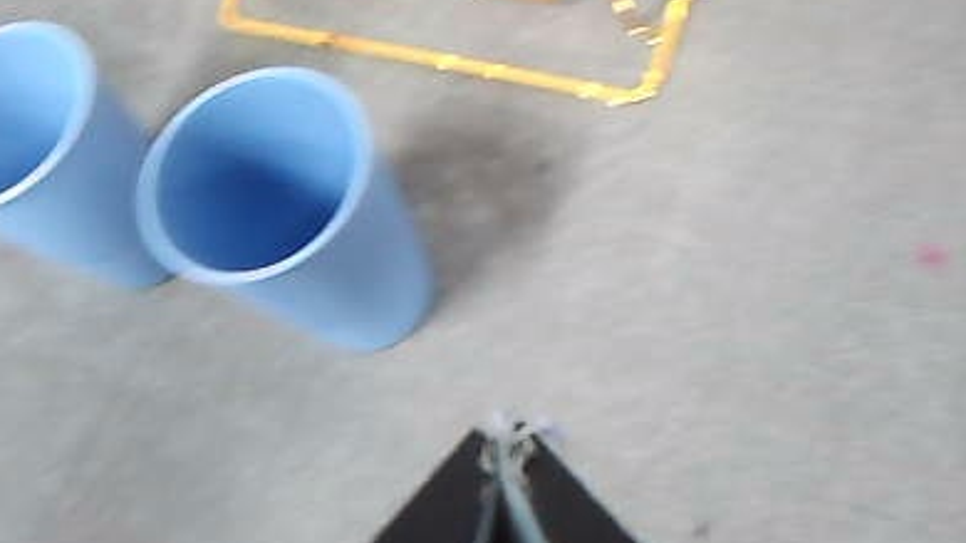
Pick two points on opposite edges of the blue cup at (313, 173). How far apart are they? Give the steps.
Real span: about 7.9 cm
Endpoints: (256, 303), (349, 95)
Apparent span = sqrt((349 - 256)^2 + (303 - 95)^2) = 228 px
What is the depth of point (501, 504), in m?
0.109
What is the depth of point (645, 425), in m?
0.416
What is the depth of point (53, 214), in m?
0.423
